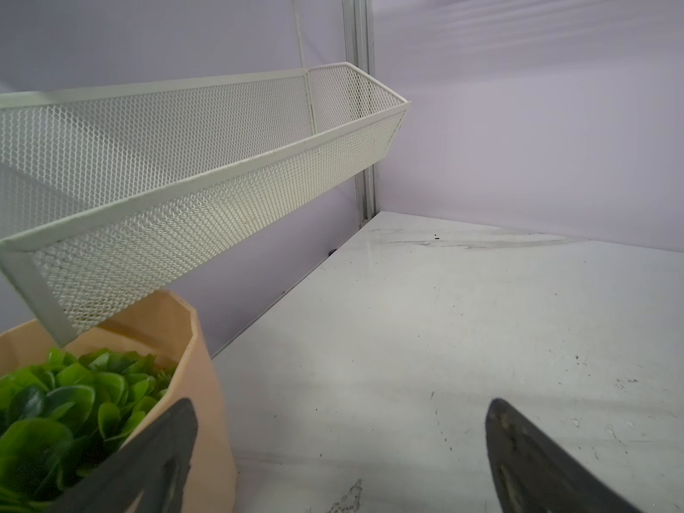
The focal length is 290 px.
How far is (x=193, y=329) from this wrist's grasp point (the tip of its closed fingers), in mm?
92

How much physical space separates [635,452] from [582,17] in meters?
0.41

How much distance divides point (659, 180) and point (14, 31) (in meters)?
0.61

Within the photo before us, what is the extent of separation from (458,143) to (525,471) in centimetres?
46.2

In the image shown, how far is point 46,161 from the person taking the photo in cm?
18.7

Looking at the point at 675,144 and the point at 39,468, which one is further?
the point at 675,144

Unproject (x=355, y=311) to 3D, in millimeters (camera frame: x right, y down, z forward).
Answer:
(15, 59, 328)

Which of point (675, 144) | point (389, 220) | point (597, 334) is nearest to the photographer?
point (597, 334)

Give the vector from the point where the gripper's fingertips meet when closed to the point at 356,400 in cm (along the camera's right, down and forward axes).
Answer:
(1.1, 6.2, 14.2)

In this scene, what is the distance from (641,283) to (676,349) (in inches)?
3.61

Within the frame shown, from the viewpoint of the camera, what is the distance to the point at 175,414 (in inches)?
3.38

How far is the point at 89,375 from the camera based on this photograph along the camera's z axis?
0.14m

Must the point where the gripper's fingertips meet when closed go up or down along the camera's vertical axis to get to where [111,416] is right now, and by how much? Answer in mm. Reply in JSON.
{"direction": "down", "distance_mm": 18}

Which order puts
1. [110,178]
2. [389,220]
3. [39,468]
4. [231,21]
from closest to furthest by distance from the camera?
[39,468], [110,178], [231,21], [389,220]

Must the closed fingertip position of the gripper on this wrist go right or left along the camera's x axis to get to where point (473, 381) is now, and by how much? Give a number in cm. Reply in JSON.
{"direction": "right", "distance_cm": 10.8}

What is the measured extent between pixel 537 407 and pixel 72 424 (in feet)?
0.92

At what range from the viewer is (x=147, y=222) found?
0.13m

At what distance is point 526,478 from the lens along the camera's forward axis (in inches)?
3.03

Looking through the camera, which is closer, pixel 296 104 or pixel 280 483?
pixel 280 483

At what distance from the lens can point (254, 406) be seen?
0.809 feet

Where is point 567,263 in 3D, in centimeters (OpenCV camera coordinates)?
(27.8, 0.8, 35.1)

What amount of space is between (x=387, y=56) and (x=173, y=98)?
14.01 inches

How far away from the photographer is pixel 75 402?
0.423 feet

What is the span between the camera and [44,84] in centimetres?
18.9

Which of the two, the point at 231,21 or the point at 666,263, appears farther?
the point at 666,263

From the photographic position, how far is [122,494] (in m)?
0.07

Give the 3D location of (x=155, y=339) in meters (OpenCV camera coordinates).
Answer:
(-0.123, 0.051, 0.192)
